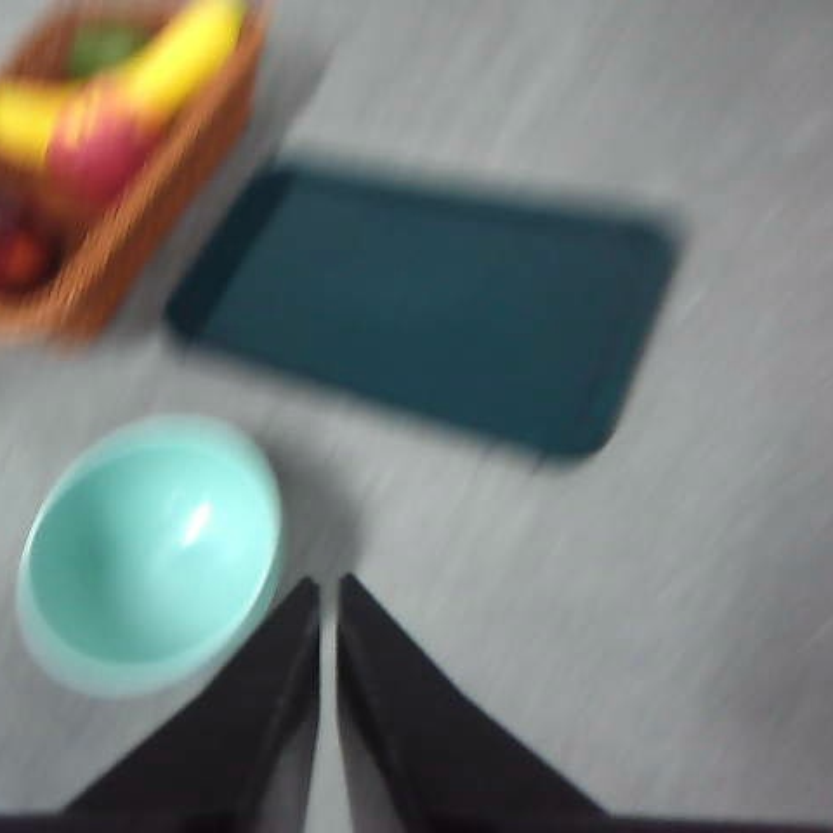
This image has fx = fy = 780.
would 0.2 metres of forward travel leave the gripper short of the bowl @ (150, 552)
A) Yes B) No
A

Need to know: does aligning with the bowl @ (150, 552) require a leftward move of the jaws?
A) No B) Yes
B

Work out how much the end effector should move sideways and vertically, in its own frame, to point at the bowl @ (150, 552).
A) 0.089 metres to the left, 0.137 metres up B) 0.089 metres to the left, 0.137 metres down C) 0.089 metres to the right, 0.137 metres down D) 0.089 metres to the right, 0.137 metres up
B

